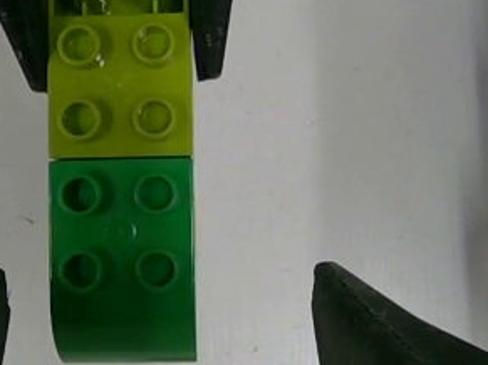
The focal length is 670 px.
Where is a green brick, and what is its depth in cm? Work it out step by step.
Position in the image: (121, 215)
Edges: (123, 159), (123, 360)
Apparent span = 360 - 159 = 201 px
Real span: about 4.4 cm
Depth = focal length * real span / apparent span = 670 * 4.4 / 201 = 14.7 cm
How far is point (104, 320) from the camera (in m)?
0.142
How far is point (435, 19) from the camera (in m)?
0.375
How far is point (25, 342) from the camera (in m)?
0.357
